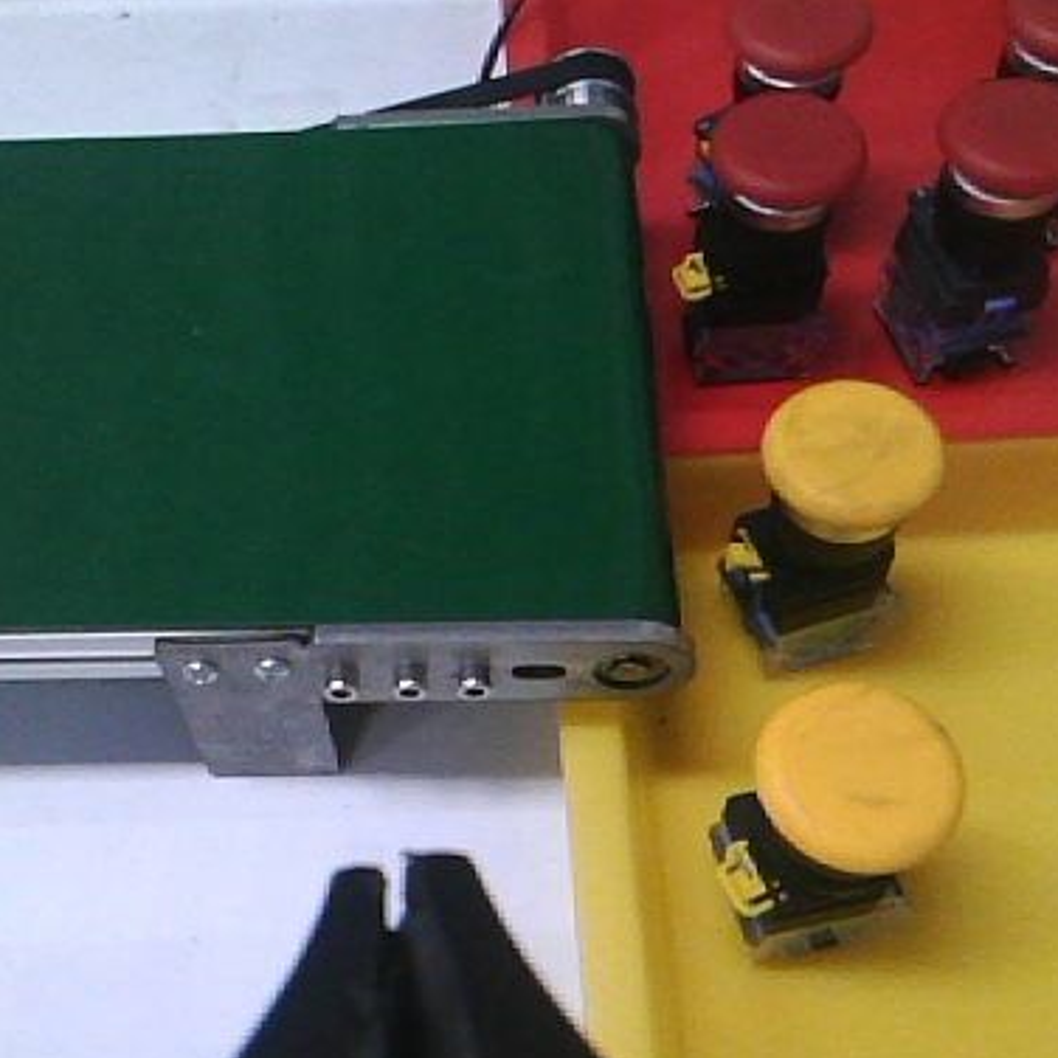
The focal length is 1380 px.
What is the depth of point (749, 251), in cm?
36.2
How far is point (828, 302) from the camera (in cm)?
41.5
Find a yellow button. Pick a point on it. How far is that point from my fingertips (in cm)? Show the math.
Where the fingertips would meet: pixel (426, 972), depth: about 11.7 cm
Yellow button: pixel (859, 772), depth: about 26.2 cm
Forward = object depth - fingertip depth = 26.2 - 11.7 = 14.5 cm
Right of the fingertips: about 8.5 cm
Down from the fingertips: about 0.2 cm
Total distance = sqrt(forward^2 + right^2 + down^2) = sqrt(14.5^2 + 8.5^2 + 0.2^2) = 16.8 cm
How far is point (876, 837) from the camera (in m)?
0.256
